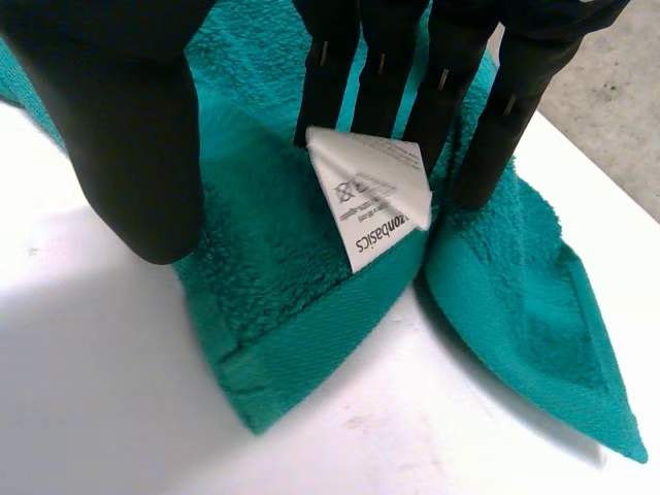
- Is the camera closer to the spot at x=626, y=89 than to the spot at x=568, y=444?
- No
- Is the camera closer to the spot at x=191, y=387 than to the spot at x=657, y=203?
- Yes
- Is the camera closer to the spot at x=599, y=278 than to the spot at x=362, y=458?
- No
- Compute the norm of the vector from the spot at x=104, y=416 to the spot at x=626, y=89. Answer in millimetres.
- 655 millimeters
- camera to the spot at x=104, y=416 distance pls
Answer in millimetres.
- 89 millimeters
